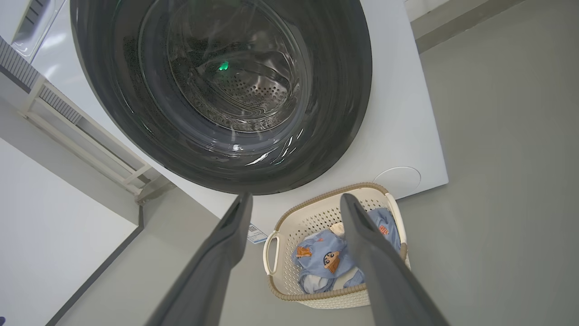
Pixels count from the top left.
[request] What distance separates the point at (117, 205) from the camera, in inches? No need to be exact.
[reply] That's 57 inches.
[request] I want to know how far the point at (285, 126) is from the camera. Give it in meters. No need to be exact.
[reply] Looks like 0.45 meters.
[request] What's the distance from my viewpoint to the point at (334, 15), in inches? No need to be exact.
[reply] Its depth is about 11 inches.
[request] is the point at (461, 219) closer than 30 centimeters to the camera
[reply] no
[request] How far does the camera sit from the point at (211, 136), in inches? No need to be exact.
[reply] Around 19 inches.
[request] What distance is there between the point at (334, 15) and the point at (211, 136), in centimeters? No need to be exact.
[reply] Close to 33 centimeters.
